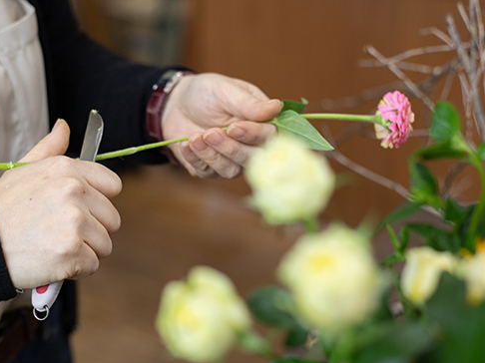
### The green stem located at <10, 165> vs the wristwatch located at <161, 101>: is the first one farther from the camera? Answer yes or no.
No

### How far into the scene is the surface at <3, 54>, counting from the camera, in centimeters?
I'd say 81.9 centimeters.

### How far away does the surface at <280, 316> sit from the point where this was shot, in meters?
0.468 meters, roughly.

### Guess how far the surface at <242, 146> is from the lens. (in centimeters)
79.1 centimeters from the camera.

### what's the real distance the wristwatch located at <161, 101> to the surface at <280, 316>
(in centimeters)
I get 42.8 centimeters.

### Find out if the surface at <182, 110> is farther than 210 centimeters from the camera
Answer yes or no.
No

